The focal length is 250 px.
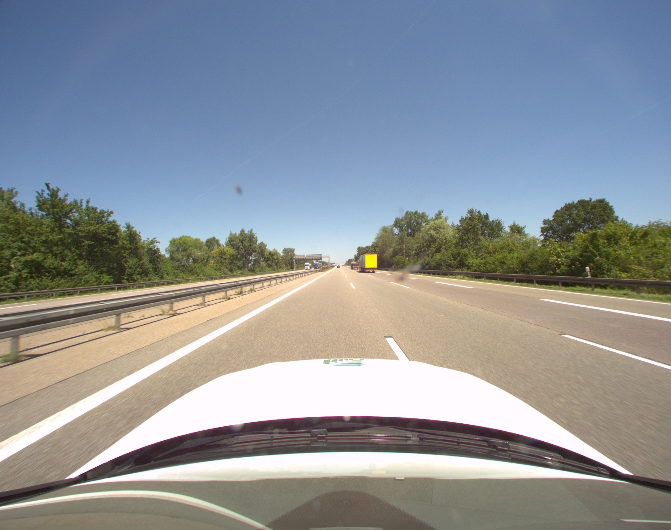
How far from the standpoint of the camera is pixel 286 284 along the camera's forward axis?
21.7 meters

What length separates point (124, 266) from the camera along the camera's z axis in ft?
107

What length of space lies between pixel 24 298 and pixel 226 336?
29505 millimetres

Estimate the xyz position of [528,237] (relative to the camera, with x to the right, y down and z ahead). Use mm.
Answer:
(19351, -2637, 25793)

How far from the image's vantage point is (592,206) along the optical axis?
66.3 m

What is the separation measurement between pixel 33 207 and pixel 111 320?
2789 centimetres

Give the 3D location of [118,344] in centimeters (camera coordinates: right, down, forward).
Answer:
(-450, 162, 509)

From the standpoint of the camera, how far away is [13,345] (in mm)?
5329

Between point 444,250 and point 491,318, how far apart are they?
37.0 meters

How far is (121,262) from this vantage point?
31.8 metres

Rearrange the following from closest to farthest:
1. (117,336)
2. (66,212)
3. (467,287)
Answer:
(117,336)
(467,287)
(66,212)

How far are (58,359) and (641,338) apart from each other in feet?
35.7

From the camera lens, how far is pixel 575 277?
14176mm

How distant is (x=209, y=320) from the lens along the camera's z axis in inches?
287

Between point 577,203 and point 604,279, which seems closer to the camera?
point 604,279

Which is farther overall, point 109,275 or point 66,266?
point 109,275

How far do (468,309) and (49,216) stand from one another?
123ft

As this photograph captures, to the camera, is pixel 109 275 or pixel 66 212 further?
pixel 109 275

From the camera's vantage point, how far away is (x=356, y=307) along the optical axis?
9087 mm

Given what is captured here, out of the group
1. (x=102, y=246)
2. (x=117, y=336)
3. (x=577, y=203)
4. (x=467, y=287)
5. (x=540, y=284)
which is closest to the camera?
(x=117, y=336)

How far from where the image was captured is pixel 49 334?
634cm

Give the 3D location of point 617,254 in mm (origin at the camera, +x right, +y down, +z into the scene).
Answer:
(15503, -517, 14015)

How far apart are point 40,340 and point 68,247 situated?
3018 centimetres
